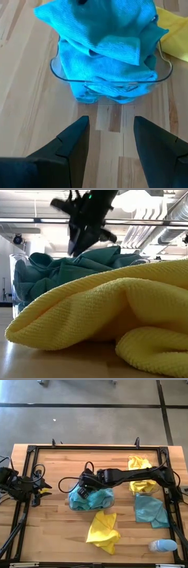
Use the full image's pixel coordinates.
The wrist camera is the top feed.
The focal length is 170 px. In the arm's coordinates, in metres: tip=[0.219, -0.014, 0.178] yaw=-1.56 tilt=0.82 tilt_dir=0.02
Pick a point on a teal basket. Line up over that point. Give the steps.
Teal basket: pixel (165, 73)
Spot straight below the gripper: (107, 159)
Offset right in the image ~ 0.126 m
Offset up in the image ~ 0.167 m
Image right, in the arm's axes = (cos(yaw), sin(yaw)) = (cos(-1.56), sin(-1.56)) = (0.011, -1.000)
Image up, in the arm's axes = (-sin(yaw), cos(yaw)) = (1.000, 0.011)
Move = offset right * image right + offset up * image up = 0.126 * (0.011, -1.000) + 0.167 * (1.000, 0.011) = (0.168, -0.124) m
Target = tip + move = (0.219, -0.014) + (0.168, -0.124) = (0.387, -0.138) m
Length of the move = sqrt(0.168**2 + (-0.124)**2) = 0.209 m
Already lined up (within 0.02 m)? 0.209 >= 0.02, so no
